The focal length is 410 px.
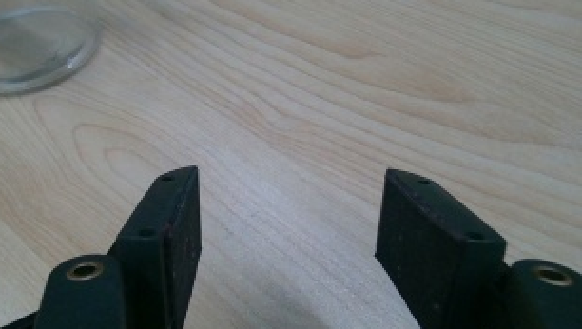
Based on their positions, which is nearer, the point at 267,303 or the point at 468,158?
the point at 267,303

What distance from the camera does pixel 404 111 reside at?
190mm

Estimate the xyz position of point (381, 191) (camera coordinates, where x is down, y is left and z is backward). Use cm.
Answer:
(1.0, -3.4, -16.1)

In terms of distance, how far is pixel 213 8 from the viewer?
0.775 ft

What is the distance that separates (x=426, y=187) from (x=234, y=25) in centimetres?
16.5

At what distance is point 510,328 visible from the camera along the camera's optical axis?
0.07 metres

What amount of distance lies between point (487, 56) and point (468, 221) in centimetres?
16.8

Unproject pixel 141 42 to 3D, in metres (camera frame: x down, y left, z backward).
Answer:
(-0.063, 0.078, -0.212)

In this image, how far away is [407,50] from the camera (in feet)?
0.72

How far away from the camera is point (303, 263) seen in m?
0.14

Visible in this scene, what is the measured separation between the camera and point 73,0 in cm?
18.4

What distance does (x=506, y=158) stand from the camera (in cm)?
17.6

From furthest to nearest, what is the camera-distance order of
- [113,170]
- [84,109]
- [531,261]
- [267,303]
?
[84,109] → [113,170] → [267,303] → [531,261]

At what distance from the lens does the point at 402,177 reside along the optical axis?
0.10 metres

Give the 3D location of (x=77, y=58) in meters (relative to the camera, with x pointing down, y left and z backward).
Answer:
(-0.052, 0.105, -0.196)

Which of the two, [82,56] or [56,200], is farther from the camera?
[82,56]

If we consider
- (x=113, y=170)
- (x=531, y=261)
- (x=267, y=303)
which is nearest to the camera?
(x=531, y=261)

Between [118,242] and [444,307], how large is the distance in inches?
2.37

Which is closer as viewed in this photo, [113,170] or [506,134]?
[113,170]

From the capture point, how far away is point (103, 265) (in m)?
0.07

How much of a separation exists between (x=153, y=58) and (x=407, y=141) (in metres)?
0.13

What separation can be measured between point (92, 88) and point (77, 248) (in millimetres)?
85

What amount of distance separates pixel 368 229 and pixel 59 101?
146 millimetres
